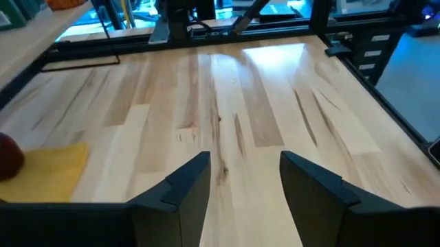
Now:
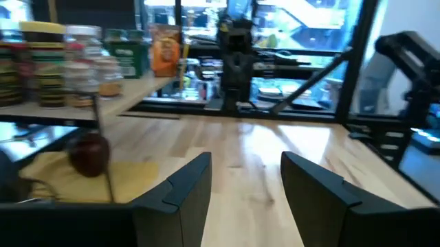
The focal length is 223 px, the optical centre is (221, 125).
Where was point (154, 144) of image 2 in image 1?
[86, 110]
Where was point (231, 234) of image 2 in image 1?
hidden
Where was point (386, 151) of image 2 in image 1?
[367, 59]
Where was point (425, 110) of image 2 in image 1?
[422, 2]
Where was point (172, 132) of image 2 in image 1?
[110, 87]
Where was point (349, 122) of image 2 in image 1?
[328, 31]
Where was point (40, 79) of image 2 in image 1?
out of view
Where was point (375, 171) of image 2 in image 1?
[351, 102]
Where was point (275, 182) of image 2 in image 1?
[230, 142]
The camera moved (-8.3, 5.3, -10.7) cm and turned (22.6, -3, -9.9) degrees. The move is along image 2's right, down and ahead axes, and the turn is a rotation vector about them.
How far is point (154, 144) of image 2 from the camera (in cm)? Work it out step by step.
Match in image 1: (86, 110)
Lens distortion: small
Without the rotation = (86, 110) rotated by (-22.6, 3, 9.9) degrees = (94, 176)
Shift in x = 94 − 154 = -60 px
Pixels from centre = 94 − 221 = -127 px
Depth = (focal length × move right − pixels from centre × move ahead) ÷ shift = (223 × (-8.3) − (-127) × (-10.7)) ÷ (-60) = (-1850.9 − 1358.9) ÷ (-60) = -3209.8 ÷ (-60) = 53.5 cm
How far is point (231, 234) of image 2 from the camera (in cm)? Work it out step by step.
Match in image 1: hidden, so can't triangulate
Depth ≈ 30.5 cm
